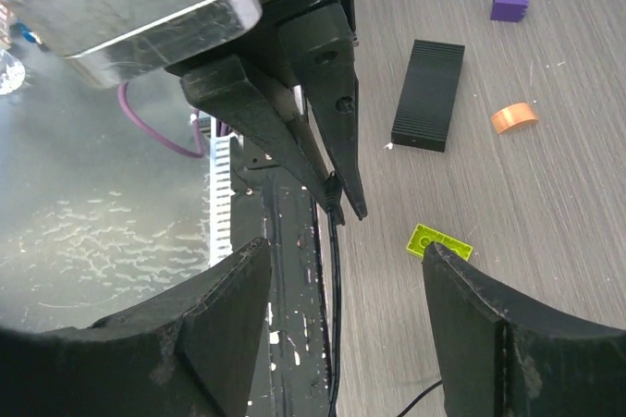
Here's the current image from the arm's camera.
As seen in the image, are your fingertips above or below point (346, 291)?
Above
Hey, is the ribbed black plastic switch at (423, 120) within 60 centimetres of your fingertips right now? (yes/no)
Yes
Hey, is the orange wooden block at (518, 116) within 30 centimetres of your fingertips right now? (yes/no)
No
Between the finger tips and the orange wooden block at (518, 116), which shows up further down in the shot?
The finger tips
